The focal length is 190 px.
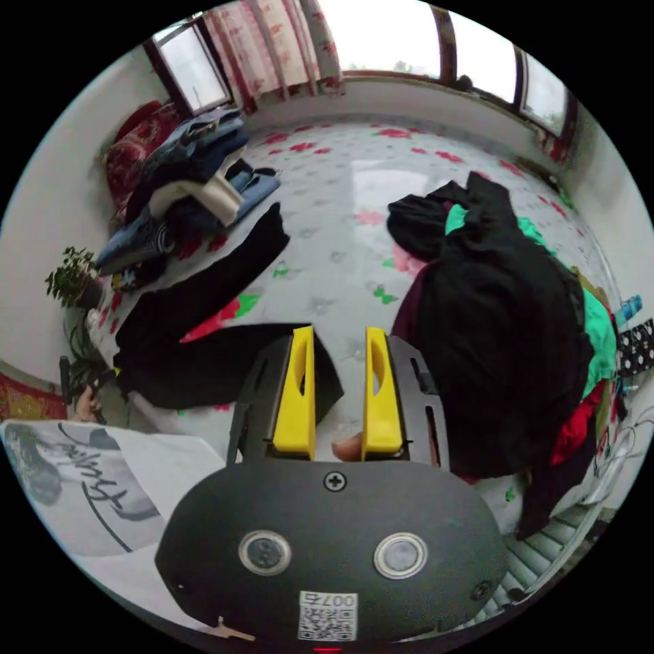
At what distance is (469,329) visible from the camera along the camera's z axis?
0.293 m

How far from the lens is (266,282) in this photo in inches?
19.10

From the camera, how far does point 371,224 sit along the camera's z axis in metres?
0.505

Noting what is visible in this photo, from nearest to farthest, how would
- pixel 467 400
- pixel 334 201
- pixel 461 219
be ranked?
pixel 467 400 → pixel 461 219 → pixel 334 201

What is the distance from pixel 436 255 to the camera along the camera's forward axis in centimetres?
42.0

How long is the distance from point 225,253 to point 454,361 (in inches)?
28.15

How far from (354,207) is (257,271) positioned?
0.377m

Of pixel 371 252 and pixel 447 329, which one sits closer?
pixel 447 329

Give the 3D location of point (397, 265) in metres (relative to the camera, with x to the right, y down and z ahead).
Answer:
(0.181, -0.173, 0.445)

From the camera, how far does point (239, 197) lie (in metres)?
0.505

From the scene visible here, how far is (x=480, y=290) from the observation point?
0.297 meters

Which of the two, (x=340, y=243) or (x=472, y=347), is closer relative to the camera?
(x=472, y=347)

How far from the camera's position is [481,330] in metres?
0.284

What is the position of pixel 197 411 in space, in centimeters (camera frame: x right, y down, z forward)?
(-32.2, 19.4, 39.2)

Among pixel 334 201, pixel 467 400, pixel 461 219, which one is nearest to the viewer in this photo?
pixel 467 400

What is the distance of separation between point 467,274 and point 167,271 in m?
1.018

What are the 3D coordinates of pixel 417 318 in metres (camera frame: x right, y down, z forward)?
(0.181, -0.030, 0.351)

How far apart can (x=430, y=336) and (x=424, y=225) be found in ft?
1.079

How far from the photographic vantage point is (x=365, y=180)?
59.5 centimetres

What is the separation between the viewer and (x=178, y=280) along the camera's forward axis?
57.7 centimetres

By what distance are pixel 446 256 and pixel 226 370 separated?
56.4 cm

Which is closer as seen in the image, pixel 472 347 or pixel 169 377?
pixel 472 347

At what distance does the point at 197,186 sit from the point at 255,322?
0.480 m
